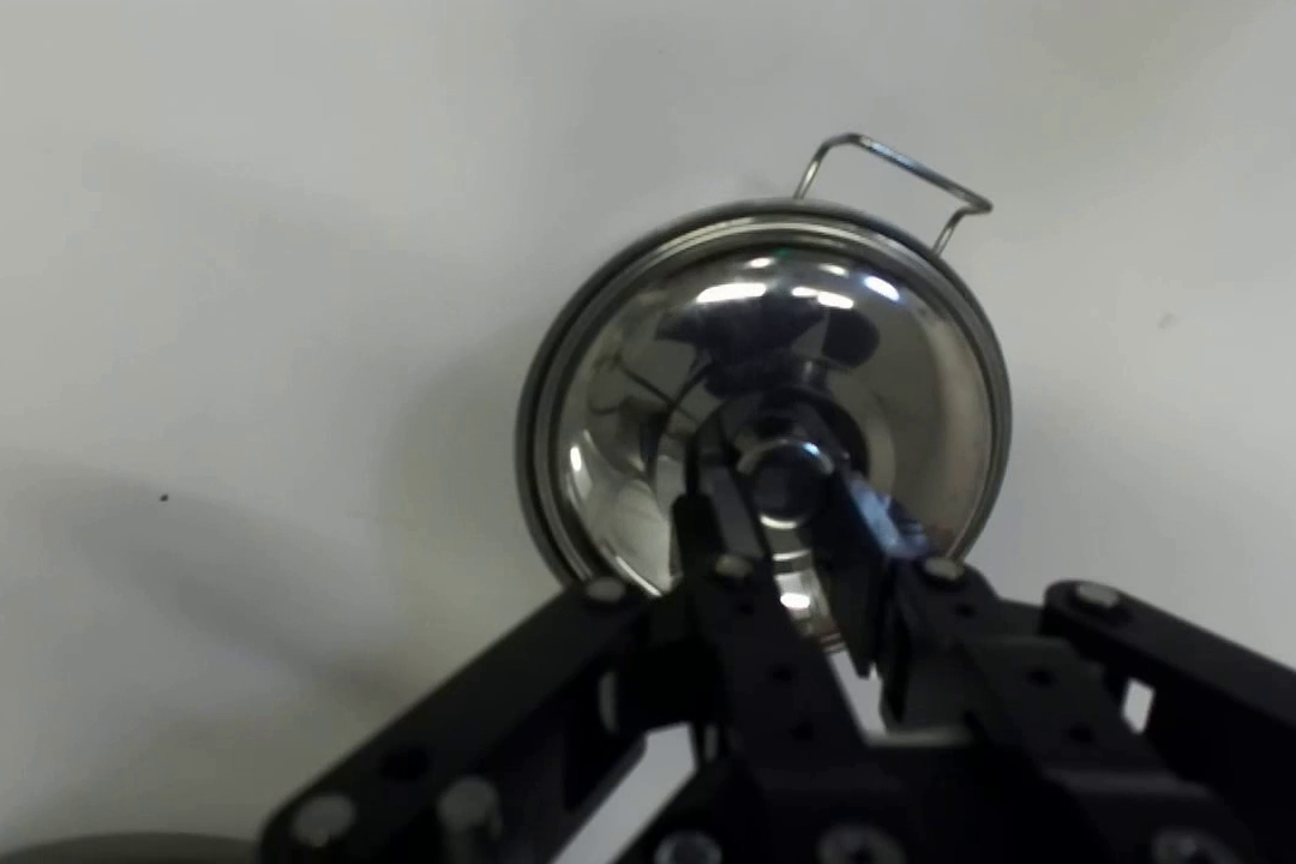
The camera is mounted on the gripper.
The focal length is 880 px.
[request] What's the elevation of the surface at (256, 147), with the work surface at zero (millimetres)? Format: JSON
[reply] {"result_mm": 0}
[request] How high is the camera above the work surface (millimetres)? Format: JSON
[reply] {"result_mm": 208}
